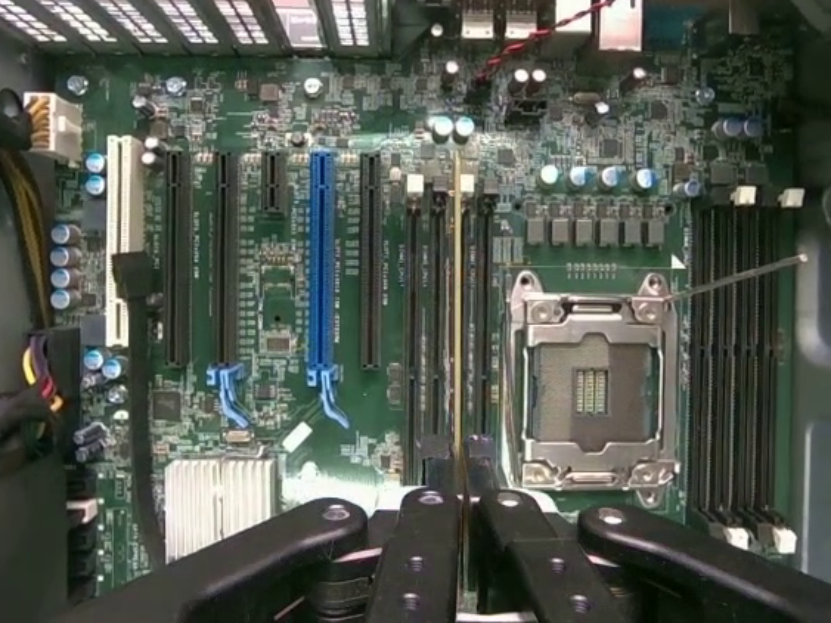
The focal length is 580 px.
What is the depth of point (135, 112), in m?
0.247
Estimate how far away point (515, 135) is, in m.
0.252
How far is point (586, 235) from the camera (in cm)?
24.6
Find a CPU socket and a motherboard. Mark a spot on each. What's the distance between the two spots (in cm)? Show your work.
CPU socket: pixel (592, 360), depth ≈ 25.0 cm
Motherboard: pixel (405, 253), depth ≈ 24.9 cm
Difference across the image ≈ 9.3 cm
Depth difference = 25.0 - 24.9 = 0.1 cm
Straight-line distance = √(difference across the image² + depth difference²) = √(9.3² + 0.1²) = 9.3 cm
